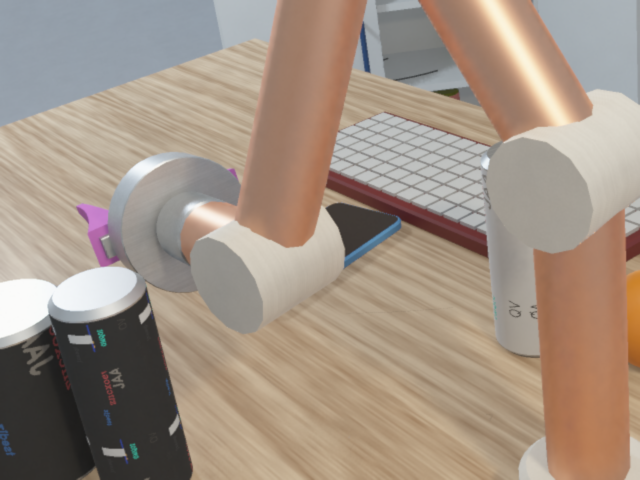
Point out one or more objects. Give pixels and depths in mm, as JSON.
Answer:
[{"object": "can", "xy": [119, 375], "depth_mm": 573}]

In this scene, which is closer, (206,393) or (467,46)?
(467,46)

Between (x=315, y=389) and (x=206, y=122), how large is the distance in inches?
20.66

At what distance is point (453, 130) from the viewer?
3.410 ft

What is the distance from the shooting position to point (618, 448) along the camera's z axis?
1.707 feet

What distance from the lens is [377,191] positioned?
91.2cm

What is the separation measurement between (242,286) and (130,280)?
0.09 m

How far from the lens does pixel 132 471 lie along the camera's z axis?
60.1 cm

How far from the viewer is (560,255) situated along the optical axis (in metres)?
0.47

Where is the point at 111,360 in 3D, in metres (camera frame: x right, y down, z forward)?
(-0.109, 0.063, 0.568)

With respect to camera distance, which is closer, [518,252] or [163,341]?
[518,252]

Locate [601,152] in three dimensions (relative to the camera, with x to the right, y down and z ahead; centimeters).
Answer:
(11.5, -3.6, 44.4)

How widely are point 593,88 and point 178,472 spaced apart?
4.745 ft

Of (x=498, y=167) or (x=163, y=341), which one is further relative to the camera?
(x=163, y=341)

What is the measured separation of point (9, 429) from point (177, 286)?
0.12 metres

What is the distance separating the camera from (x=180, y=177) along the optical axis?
0.63 meters

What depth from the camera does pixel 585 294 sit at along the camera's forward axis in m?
0.48

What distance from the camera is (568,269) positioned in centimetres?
47.3
